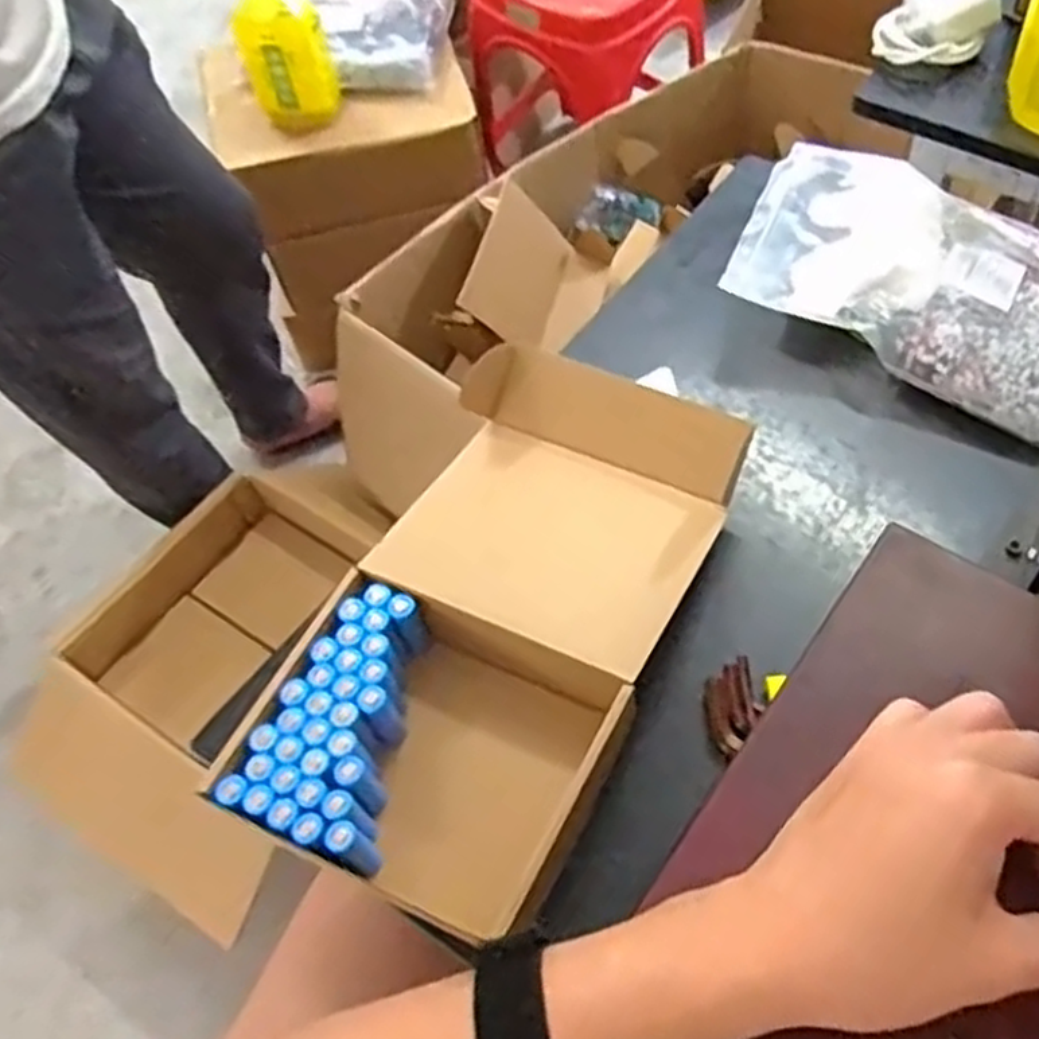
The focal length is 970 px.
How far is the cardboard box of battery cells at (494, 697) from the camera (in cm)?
52.4
